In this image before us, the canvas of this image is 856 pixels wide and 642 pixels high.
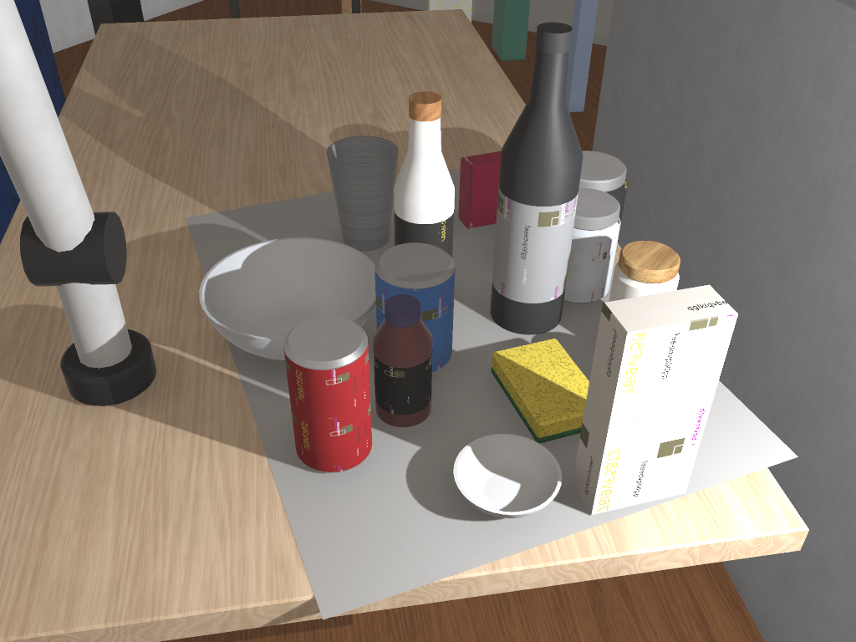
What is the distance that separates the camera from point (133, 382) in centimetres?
75.8

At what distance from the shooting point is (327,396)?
0.642 metres

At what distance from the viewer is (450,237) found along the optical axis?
833 millimetres

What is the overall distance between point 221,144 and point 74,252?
0.572 m

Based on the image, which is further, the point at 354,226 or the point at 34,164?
the point at 354,226

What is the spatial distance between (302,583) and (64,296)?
320 millimetres

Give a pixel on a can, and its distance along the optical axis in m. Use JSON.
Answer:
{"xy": [329, 393], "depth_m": 0.640}

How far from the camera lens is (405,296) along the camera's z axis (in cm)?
70.3

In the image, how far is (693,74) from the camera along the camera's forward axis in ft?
4.836

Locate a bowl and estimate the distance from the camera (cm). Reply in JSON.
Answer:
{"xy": [507, 475], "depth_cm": 69.4}

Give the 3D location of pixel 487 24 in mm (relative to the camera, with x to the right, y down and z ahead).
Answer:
(293, -1450, 4050)

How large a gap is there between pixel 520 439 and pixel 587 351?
0.560ft

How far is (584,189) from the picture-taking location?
2.887ft

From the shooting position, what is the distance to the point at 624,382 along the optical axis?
0.581 m

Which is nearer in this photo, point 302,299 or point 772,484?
point 772,484

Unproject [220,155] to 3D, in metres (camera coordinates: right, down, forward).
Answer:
(-0.296, -0.236, 1.179)

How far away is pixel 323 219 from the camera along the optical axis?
1037mm

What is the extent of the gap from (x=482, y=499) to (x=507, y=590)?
0.241 feet

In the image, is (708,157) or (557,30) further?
(708,157)
